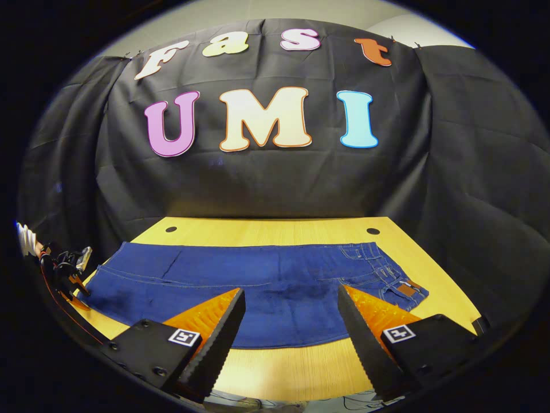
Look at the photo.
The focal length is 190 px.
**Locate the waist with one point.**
(382, 269)

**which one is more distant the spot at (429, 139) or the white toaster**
not in the image

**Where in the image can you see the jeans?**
(262, 295)

